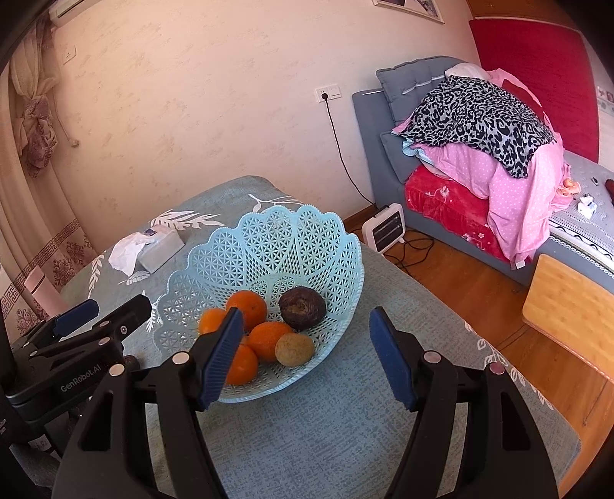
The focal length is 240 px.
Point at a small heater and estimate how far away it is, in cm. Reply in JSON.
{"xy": [384, 230], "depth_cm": 128.0}
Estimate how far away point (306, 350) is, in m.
0.153
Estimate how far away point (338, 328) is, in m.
0.149
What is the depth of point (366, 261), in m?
0.253
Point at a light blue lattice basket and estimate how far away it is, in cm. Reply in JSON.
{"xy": [288, 219], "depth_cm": 27.0}
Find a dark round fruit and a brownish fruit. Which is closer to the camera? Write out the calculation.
Dark round fruit: pixel (302, 308), depth ≈ 19.9 cm
Brownish fruit: pixel (294, 348), depth ≈ 15.2 cm
Compare the depths: 15.2 < 19.9
Closer: brownish fruit
